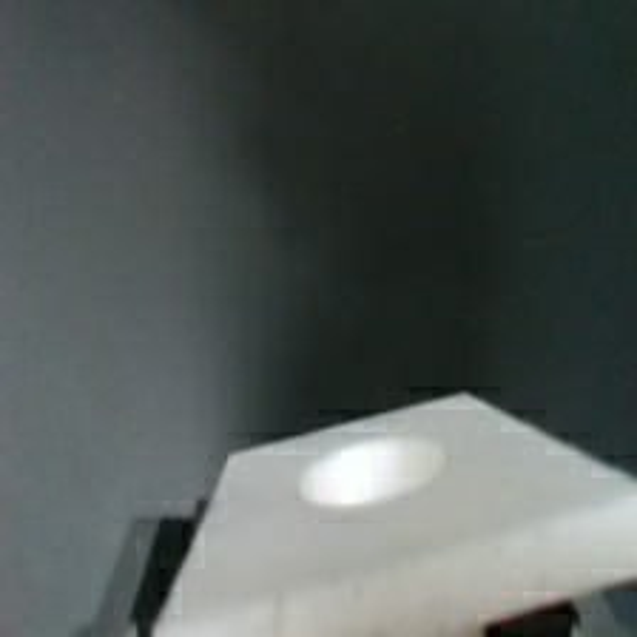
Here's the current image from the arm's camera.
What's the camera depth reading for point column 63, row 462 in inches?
5.3 inches
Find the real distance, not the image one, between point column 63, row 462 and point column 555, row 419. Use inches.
6.2 inches
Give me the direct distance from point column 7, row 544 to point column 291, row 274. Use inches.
3.9 inches
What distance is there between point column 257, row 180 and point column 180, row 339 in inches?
1.4 inches
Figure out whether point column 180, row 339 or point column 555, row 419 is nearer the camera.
point column 180, row 339
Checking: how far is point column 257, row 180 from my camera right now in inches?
4.9 inches
